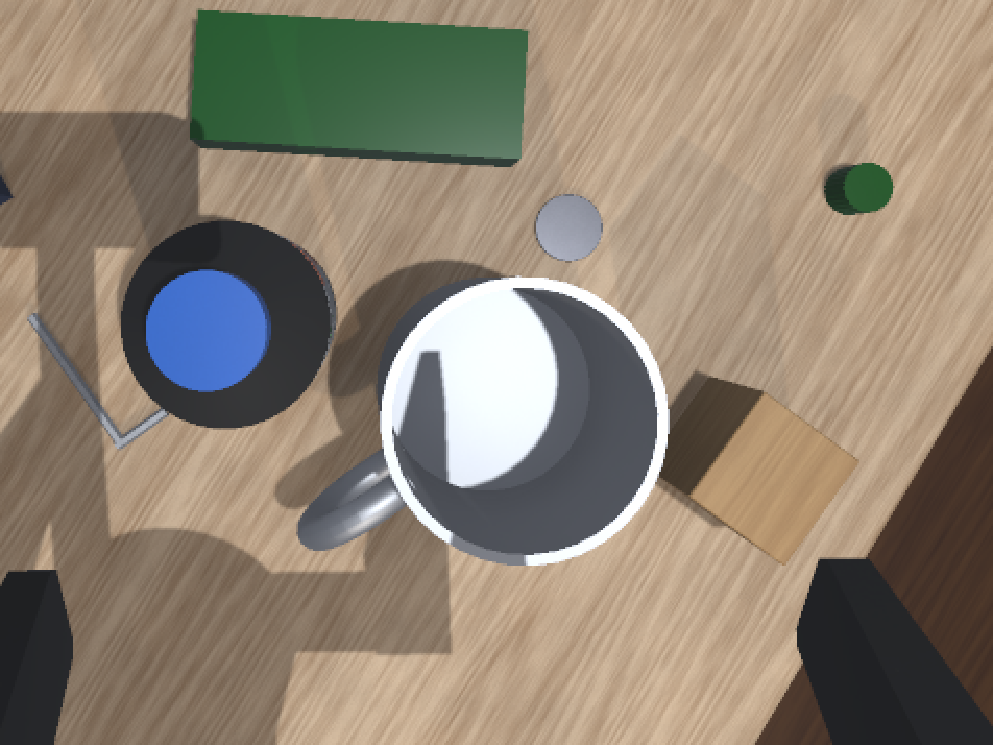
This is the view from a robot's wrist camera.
Along the approach direction, how far is the coin at x=568, y=228 past the fingertips, in centimetres? A rough figure will do. Say it as you would aloud.
twenty-three centimetres
how far left or right do the fingers have to go to be in line with the coin at x=568, y=228
I need it in centimetres. A rough figure will do. Say it as you would aloud.
right: seven centimetres
Which way to the block at x=754, y=466 from the tool tip, left or right?
right
How far are you from the block at x=359, y=88? Measure from the fingertips. I need it in centimetres. A rough figure will do. Say it as you would aloud.
twenty-four centimetres
Approach-axis distance from fingertips to the mug, please. I need it in centimetres. A rough figure will do. Say it as you would aloud.
nineteen centimetres
how far is the hand from the cap at x=858, y=188 at the finger tips
I need it in centimetres. A rough figure will do. Say it as you would aloud.
twenty-nine centimetres
sideways offset the hex key vs gripper
I need it in centimetres. A rough figure will do. Say it as you would aloud.
left: eleven centimetres
